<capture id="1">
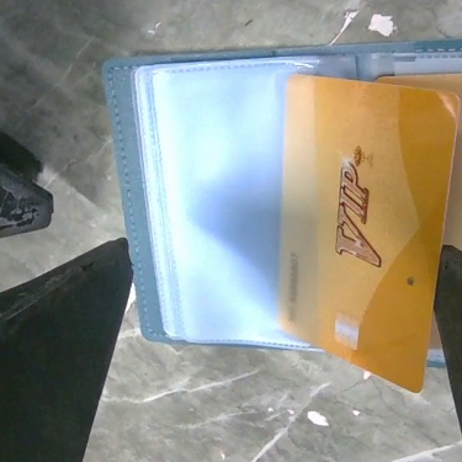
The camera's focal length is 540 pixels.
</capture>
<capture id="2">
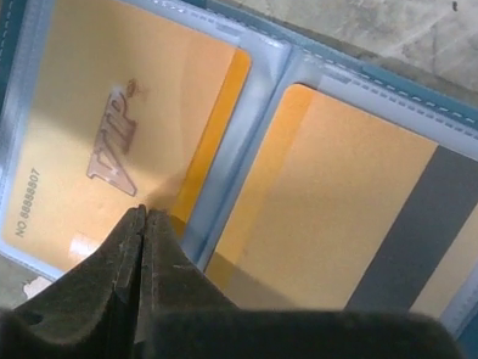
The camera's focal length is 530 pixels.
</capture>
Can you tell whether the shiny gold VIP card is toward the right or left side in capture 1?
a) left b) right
b
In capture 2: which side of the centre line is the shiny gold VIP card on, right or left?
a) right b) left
b
